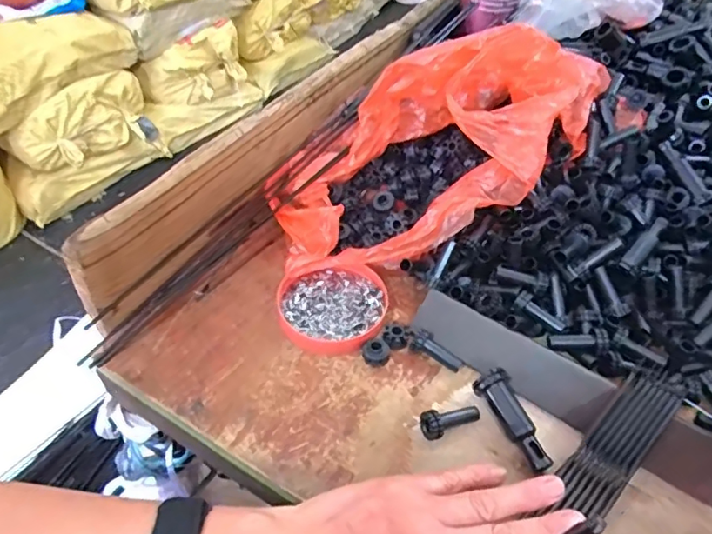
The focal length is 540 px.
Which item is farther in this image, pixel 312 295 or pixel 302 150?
pixel 302 150

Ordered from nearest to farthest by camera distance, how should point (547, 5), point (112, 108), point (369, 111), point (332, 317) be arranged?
point (332, 317) → point (369, 111) → point (547, 5) → point (112, 108)

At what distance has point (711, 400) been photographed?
0.37 metres

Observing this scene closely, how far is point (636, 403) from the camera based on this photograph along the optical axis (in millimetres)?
342

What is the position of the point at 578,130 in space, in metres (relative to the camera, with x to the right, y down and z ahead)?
(0.184, -0.114, 0.451)

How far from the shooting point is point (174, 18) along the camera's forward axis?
1581mm

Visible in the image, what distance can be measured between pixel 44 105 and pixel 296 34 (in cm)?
90.9

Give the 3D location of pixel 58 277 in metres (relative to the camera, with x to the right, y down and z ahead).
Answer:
(-0.774, 0.026, 1.417)

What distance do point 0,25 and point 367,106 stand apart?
4.626 feet

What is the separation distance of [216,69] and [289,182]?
147.8 cm

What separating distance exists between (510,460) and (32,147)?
1552 mm

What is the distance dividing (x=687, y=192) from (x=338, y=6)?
201.4cm

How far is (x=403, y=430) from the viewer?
13.88 inches

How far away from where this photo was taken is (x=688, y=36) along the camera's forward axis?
574 mm

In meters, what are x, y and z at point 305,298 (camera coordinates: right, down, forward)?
(-0.039, 0.024, 0.411)

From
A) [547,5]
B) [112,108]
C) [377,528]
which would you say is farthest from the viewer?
[112,108]

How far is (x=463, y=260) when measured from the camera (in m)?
0.42

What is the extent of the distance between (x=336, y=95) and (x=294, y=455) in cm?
33.9

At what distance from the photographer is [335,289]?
0.42 m

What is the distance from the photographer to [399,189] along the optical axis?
49.3 centimetres

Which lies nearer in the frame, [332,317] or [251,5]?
[332,317]

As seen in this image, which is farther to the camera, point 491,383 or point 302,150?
point 302,150

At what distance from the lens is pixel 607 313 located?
0.39 meters
